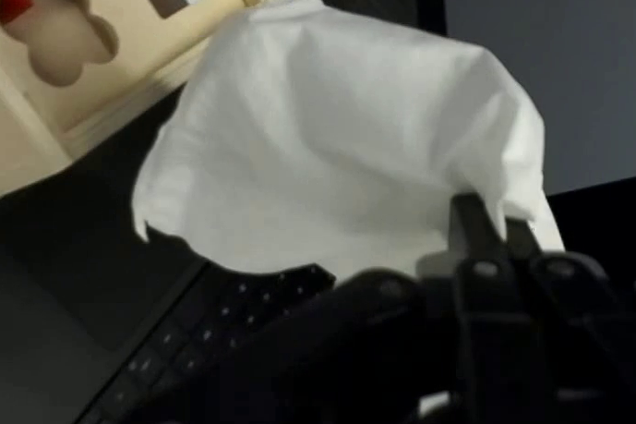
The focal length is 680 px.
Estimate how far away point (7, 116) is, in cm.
23.5
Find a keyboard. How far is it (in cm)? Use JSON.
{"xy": [231, 302], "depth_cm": 42.5}
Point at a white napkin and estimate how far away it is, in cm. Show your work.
Pixel: (350, 117)
Opposite edges: (331, 271), (407, 28)
Size in pixels = √((407 - 331)² + (271 - 28)²) = 255 px
Actual size ≈ 6.8 cm
Depth = focal length · actual size / size in pixels = 680 · 6.8 / 255 = 18.1 cm
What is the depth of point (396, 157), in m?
0.165
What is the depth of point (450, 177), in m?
0.163
